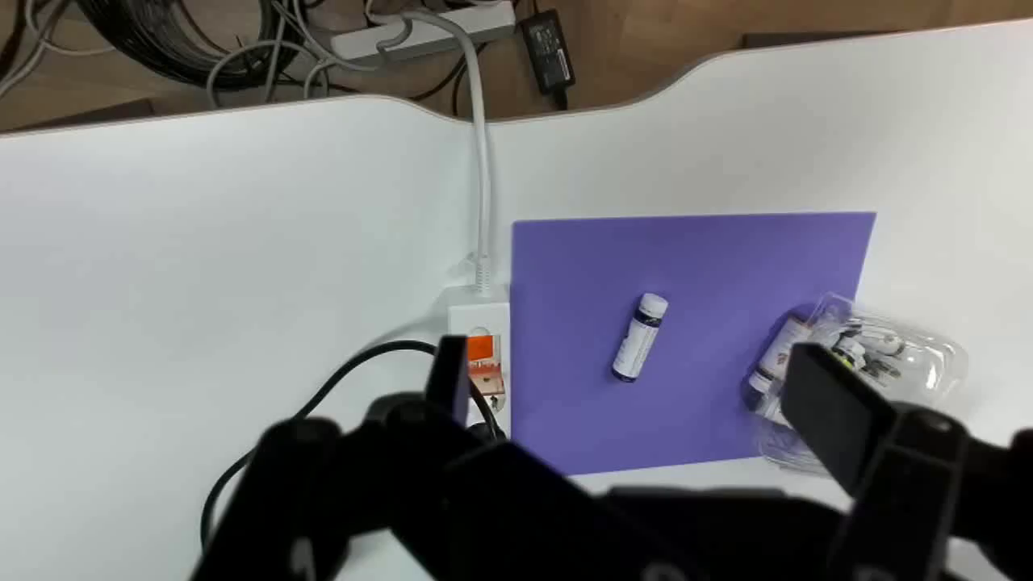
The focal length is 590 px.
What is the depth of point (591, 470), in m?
0.584
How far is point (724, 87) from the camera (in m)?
0.457
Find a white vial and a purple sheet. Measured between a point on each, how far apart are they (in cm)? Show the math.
White vial: at (640, 338), depth ≈ 50.3 cm
Purple sheet: at (693, 266), depth ≈ 51.3 cm
Difference in the image plane ≈ 7.8 cm
Depth difference = 51.3 - 50.3 = 1.0 cm
Total distance = √(difference in the image plane² + depth difference²) = √(7.8² + 1.0²) = 7.9 cm
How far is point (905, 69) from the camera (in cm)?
47.6
